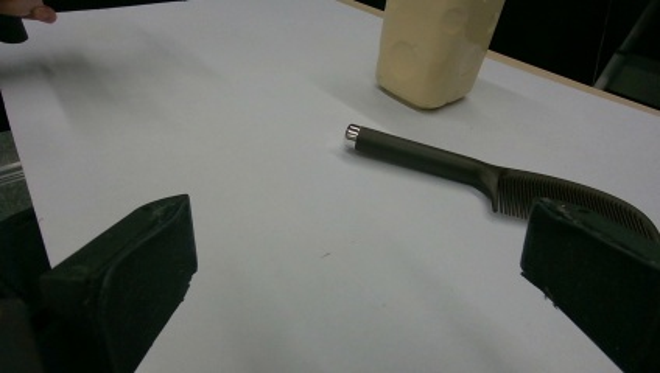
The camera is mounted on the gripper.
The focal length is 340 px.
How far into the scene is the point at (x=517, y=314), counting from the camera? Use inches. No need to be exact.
7
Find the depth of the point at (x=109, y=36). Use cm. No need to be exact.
42
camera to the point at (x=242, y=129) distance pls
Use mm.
283
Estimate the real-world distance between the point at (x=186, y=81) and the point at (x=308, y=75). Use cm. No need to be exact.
13
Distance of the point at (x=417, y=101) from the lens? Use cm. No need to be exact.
32
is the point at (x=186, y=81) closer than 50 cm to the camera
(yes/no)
Yes.
